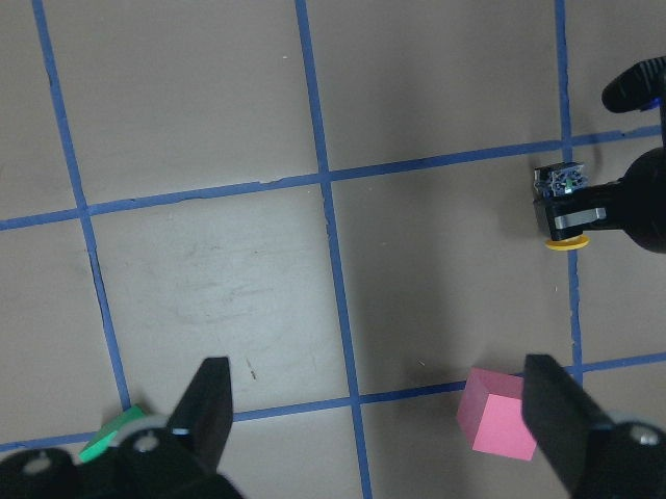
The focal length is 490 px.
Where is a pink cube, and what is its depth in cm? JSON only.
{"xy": [493, 426], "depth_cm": 46.2}
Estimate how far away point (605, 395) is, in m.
0.52
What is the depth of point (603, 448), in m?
0.10
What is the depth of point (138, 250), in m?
0.48
